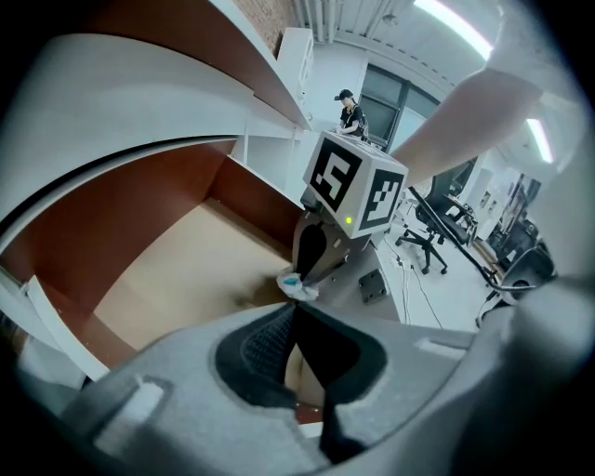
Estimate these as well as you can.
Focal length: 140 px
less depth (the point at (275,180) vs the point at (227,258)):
the point at (227,258)
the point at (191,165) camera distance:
14.2 centimetres
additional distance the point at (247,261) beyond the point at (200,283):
7.1 centimetres
